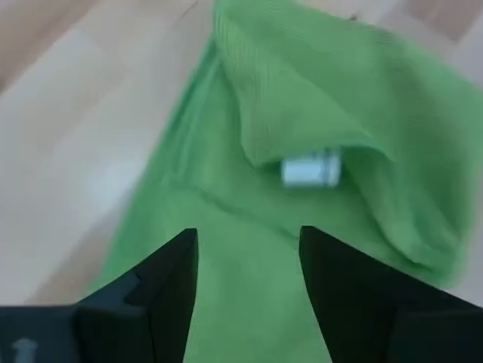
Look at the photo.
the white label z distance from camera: 15 cm
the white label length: 3 cm
